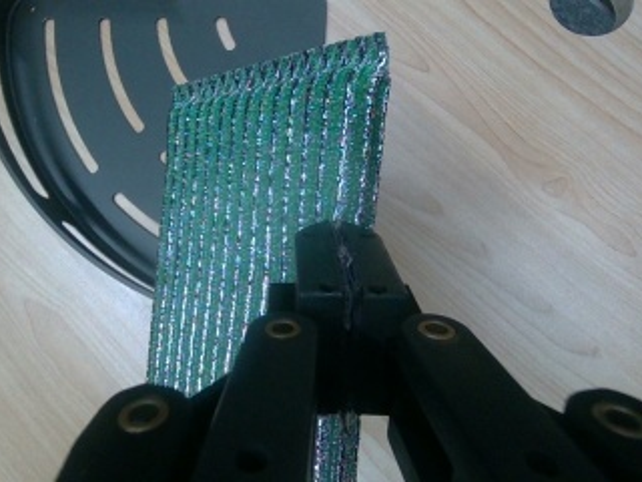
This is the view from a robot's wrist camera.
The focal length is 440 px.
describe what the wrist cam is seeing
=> A black gripper is holding a shiny green and silver striped scouring pad above a light wood-grain surface, with a dark slotted tray partly behind it.
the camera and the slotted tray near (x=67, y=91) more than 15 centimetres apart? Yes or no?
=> yes
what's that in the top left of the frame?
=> It's a dark, round-edged tray with slots cut through it.
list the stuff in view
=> black gripper, green striped scouring pad, dark slotted tray, wood-grain surface, part of a round grey item
